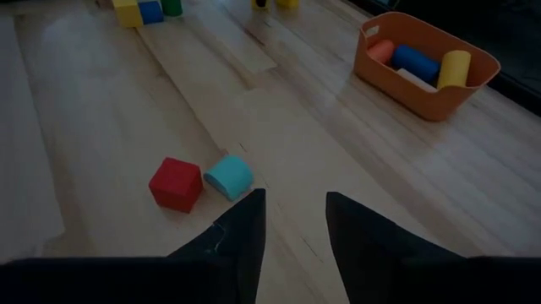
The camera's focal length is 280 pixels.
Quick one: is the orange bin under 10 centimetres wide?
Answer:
No.
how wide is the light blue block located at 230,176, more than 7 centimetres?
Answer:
No.
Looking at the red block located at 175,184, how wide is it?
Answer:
4.0 centimetres.
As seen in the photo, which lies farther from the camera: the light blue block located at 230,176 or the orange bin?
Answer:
The orange bin.
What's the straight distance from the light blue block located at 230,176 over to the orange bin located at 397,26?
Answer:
32.2 centimetres.
